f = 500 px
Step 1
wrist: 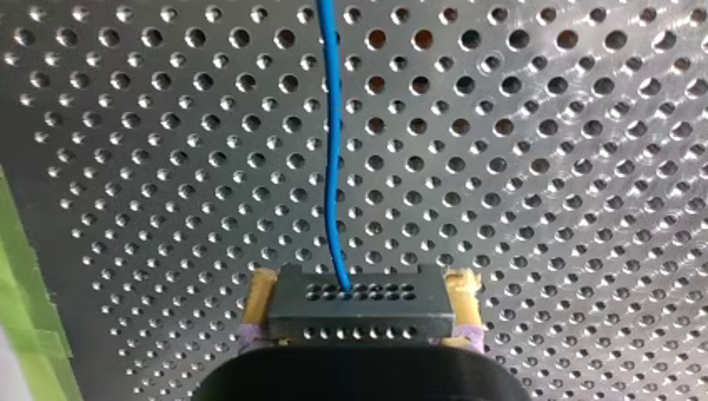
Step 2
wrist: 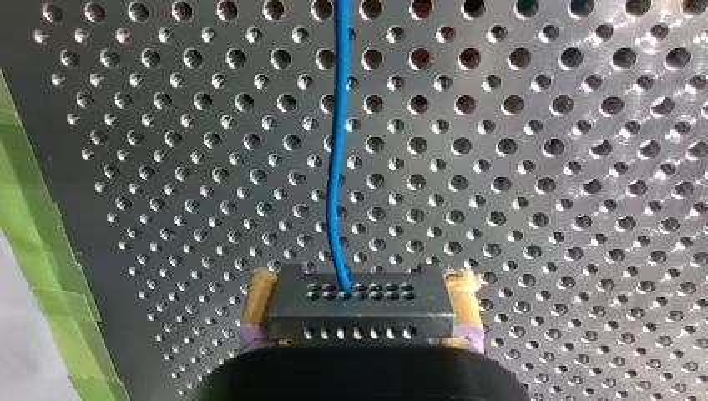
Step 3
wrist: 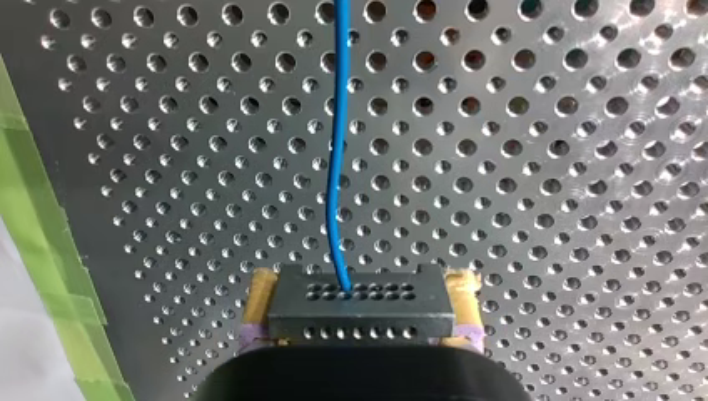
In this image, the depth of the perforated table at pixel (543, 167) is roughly 23.2 centimetres.
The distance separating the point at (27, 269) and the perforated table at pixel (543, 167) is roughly 31.5 centimetres.
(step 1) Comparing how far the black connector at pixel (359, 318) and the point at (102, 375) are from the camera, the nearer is the black connector at pixel (359, 318).
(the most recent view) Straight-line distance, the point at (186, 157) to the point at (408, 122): 11.4 centimetres.
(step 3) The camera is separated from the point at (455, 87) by 21.8 centimetres.
